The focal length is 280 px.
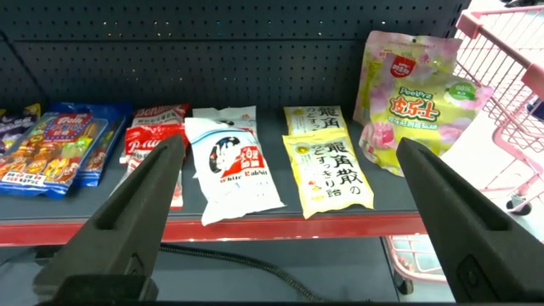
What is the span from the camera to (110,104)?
0.59 meters

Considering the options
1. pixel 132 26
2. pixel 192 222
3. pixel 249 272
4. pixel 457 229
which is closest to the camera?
pixel 457 229

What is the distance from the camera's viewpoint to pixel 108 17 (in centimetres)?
48.1

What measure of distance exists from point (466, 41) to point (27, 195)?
83.3 cm

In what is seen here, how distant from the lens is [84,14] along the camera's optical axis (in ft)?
1.57

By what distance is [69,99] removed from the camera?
1.976ft

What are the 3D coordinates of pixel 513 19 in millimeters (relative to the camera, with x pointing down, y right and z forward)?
(-267, 465, 532)

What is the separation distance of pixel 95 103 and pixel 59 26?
0.16 m

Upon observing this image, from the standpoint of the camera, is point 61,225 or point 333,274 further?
point 333,274

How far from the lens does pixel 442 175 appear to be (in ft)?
0.34

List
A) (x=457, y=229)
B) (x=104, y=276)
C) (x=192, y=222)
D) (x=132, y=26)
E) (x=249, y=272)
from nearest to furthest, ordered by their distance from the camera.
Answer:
(x=104, y=276) < (x=457, y=229) < (x=192, y=222) < (x=132, y=26) < (x=249, y=272)

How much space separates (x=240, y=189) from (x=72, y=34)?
1.377ft

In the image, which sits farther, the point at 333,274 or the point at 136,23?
the point at 333,274

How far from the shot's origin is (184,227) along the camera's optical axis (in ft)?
1.42

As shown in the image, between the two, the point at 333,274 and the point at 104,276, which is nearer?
the point at 104,276

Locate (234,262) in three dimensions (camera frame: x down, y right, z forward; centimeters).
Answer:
(27.5, -9.7, 74.0)

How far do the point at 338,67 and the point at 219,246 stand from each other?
551mm

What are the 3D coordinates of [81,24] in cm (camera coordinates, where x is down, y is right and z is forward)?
(-23.7, -33.4, 49.0)

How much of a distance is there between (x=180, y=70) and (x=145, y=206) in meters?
0.52

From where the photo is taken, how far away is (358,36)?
51.1 cm

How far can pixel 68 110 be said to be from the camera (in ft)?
1.87

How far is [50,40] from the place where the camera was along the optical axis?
0.51 m

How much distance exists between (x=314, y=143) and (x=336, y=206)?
143mm
